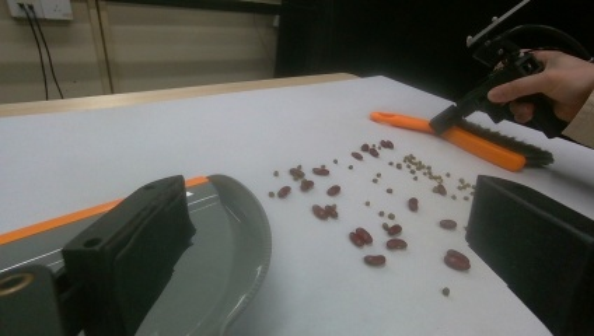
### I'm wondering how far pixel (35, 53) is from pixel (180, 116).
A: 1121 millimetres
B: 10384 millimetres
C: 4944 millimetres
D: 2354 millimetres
A

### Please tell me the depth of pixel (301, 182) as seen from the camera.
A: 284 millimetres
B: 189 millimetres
A

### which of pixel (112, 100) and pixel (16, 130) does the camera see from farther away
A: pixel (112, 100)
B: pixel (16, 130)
A

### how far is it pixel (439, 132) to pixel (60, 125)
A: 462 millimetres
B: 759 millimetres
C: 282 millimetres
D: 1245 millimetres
A

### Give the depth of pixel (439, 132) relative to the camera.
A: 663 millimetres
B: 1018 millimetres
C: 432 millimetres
C

